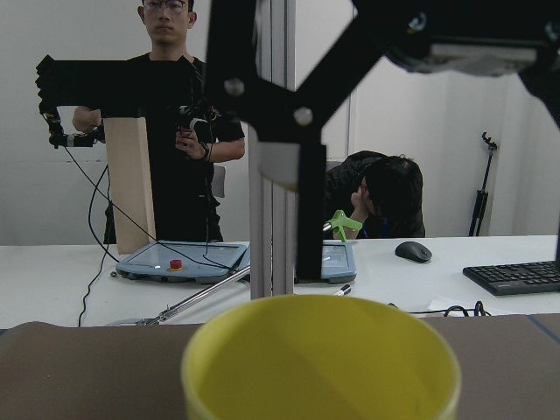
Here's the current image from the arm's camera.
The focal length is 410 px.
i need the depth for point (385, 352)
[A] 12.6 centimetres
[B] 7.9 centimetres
[A]
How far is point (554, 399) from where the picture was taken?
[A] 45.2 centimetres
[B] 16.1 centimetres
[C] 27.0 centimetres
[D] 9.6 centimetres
[A]
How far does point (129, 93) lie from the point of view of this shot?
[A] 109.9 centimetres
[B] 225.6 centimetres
[A]
